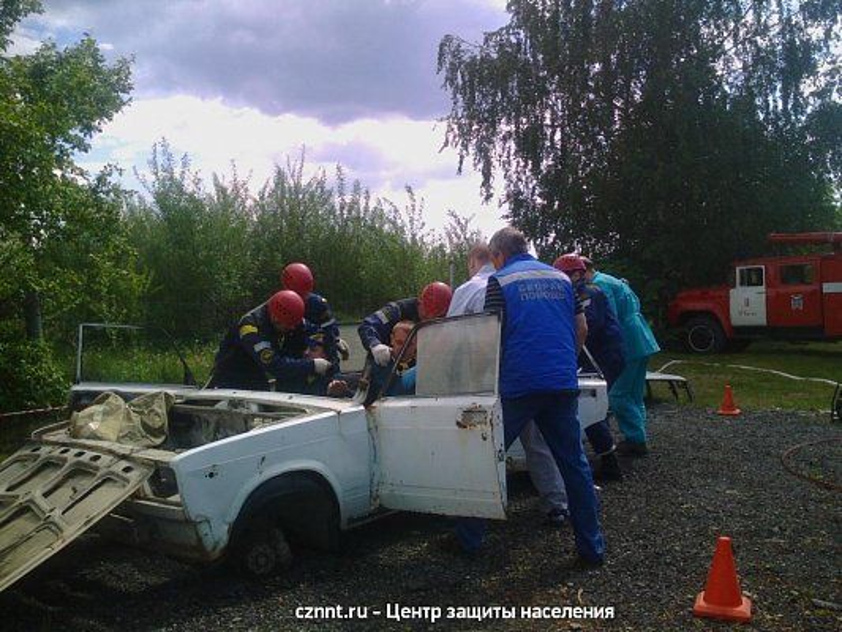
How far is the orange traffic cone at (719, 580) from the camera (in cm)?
374.2
